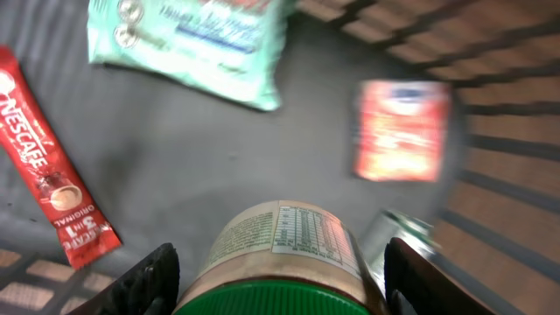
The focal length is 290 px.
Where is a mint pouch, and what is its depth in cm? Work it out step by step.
Pixel: (189, 44)
Opposite edges: (88, 56), (280, 56)
Span in pixels = 280 − 88 = 192 px
Real span ≈ 12.4 cm
Distance = focal length × real span ÷ span in pixels = 290 × 12.4 ÷ 192 = 18.7 cm
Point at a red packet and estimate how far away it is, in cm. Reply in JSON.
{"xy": [402, 129], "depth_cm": 20.4}
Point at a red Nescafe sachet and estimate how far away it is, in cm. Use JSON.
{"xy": [53, 166], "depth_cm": 19.3}
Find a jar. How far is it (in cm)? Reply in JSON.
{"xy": [280, 254], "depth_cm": 7.1}
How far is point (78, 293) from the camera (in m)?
0.187
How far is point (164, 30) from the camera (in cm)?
17.5
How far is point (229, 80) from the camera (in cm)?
18.6
